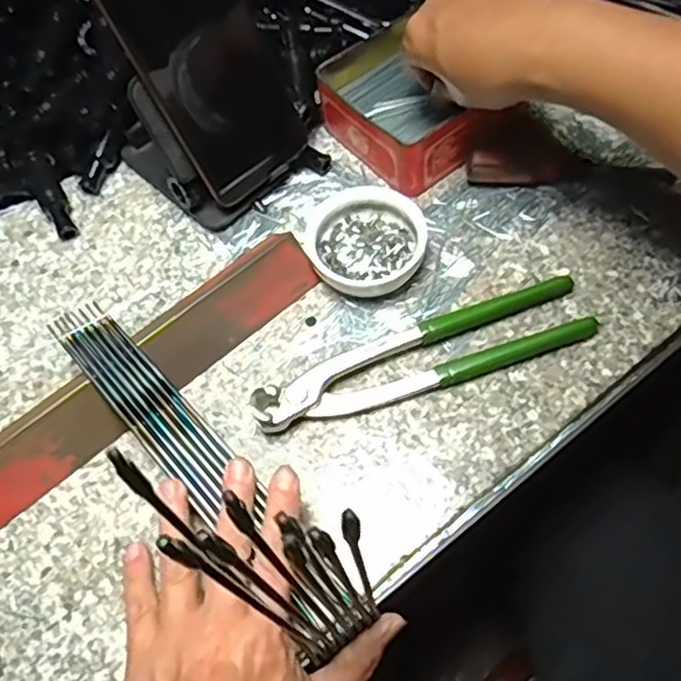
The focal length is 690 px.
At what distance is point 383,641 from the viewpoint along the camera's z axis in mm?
332

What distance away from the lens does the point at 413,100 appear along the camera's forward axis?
0.47 metres

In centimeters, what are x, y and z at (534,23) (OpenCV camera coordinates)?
(10.1, -16.3, 35.0)

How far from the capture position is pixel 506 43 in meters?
0.36

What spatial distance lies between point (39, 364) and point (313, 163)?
21.6cm

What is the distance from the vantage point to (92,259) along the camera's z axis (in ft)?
1.52

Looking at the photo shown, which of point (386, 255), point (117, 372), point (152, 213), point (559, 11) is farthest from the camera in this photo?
point (152, 213)

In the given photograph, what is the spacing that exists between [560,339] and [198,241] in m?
0.24

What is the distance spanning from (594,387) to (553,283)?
67 mm

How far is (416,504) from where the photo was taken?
362mm

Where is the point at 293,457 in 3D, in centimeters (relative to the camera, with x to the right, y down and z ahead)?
(-2.5, 6.4, 38.2)

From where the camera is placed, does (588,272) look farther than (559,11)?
Yes

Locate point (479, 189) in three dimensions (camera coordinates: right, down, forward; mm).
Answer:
(94, -102, 460)

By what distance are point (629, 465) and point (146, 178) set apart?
0.68 meters

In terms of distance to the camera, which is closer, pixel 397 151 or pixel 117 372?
pixel 117 372

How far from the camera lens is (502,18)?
1.189 feet

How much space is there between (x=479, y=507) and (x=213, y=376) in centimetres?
16.9

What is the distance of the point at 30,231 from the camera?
1.581 ft

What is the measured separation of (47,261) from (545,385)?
0.33 meters

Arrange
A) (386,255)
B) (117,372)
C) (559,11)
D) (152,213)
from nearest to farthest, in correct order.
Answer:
(559,11) → (117,372) → (386,255) → (152,213)

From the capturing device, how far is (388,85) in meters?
0.48

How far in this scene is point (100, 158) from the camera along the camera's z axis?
0.49 metres

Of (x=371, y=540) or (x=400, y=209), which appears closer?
(x=371, y=540)
